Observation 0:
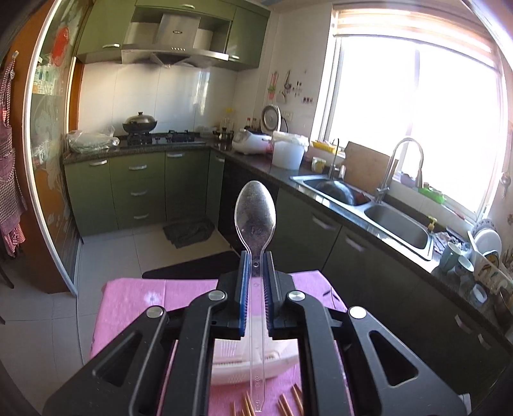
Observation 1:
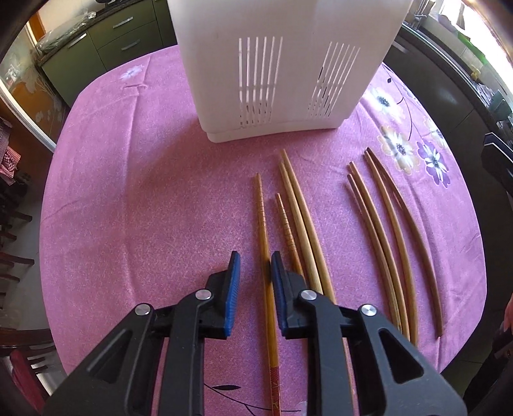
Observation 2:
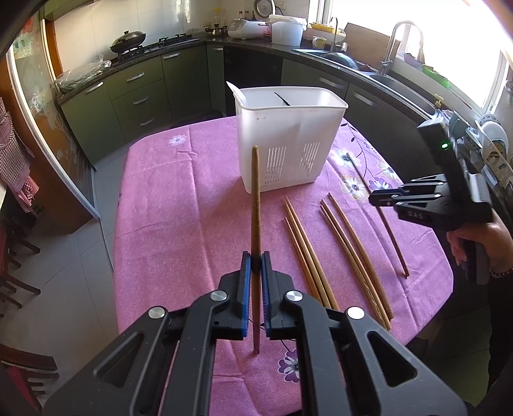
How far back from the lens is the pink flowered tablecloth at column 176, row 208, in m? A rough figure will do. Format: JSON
{"value_m": 0.3}

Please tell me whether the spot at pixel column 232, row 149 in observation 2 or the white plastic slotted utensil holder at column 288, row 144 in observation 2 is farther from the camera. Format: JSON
{"value": "spot at pixel column 232, row 149 in observation 2"}

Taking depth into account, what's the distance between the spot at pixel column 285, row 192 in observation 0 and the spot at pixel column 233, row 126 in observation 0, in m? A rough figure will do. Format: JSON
{"value_m": 1.4}

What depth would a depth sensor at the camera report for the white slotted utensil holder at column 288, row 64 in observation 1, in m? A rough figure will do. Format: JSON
{"value_m": 0.1}

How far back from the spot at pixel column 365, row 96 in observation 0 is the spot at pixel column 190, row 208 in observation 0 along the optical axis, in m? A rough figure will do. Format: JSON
{"value_m": 0.7}

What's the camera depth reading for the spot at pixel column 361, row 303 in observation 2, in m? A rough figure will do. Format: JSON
{"value_m": 0.2}

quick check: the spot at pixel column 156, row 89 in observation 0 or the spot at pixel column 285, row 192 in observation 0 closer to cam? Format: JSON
{"value": "spot at pixel column 285, row 192 in observation 0"}

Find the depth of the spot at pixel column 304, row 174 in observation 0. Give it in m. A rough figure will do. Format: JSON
{"value_m": 1.2}

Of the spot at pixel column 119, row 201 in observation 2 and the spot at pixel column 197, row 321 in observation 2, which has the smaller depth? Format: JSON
{"value": "spot at pixel column 197, row 321 in observation 2"}

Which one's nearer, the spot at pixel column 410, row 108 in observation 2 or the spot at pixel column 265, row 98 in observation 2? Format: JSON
{"value": "spot at pixel column 265, row 98 in observation 2"}

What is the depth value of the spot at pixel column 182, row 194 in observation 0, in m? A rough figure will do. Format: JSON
{"value_m": 1.7}

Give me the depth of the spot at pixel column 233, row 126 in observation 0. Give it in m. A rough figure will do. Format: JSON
{"value_m": 2.1}

